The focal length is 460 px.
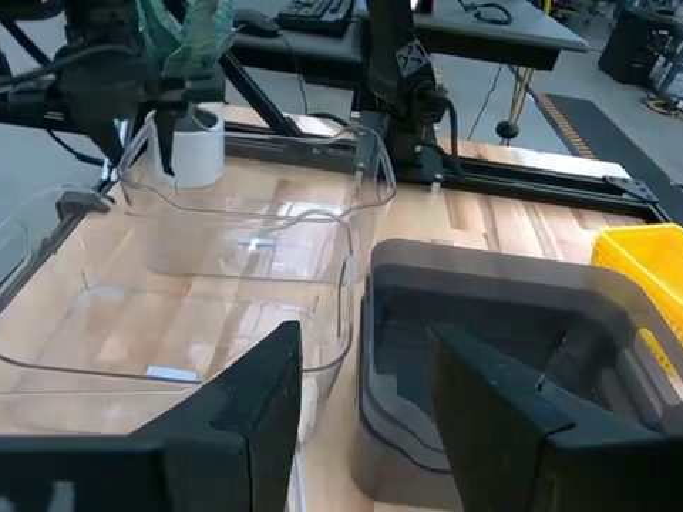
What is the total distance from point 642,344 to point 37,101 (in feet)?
1.624

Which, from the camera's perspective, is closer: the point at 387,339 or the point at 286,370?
the point at 286,370

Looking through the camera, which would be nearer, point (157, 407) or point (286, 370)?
point (286, 370)

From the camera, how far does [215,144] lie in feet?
1.879

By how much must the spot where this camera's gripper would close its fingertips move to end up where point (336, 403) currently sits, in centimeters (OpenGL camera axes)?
(-1.1, -9.9, -25.9)

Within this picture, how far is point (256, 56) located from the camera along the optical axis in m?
0.940

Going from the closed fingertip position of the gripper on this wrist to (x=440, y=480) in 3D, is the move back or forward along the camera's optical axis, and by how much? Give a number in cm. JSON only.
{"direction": "forward", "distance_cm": 16.9}

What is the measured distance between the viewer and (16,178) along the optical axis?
2.050 metres

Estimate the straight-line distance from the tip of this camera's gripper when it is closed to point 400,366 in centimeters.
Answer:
29.1

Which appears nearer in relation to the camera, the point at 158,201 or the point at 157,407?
the point at 157,407

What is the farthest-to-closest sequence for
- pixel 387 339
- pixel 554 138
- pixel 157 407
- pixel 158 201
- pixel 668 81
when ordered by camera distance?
1. pixel 668 81
2. pixel 554 138
3. pixel 158 201
4. pixel 387 339
5. pixel 157 407

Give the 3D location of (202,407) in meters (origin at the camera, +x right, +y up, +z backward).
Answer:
(-0.020, -0.021, -0.064)

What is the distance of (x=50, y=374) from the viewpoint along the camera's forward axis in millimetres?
348

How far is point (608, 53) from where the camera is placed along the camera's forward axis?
4591 millimetres

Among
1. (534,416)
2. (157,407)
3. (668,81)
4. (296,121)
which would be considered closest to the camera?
(534,416)

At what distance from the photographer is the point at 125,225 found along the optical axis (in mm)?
507

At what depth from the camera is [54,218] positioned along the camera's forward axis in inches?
19.65

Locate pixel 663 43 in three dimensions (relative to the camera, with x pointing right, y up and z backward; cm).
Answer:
(290.9, 192.2, -424.4)

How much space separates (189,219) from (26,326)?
0.205 m

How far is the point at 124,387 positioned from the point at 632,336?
0.376 m

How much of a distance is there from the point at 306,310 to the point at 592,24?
654.9cm

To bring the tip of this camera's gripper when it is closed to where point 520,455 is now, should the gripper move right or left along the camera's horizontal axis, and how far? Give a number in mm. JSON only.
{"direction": "right", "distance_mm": 19}

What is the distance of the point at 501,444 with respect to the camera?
7.3cm

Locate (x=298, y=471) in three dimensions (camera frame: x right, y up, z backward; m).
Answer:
(-0.031, -0.151, -0.319)

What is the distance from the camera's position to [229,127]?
696 millimetres

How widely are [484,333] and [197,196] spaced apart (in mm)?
378

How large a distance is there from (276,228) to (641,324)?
36.7 centimetres
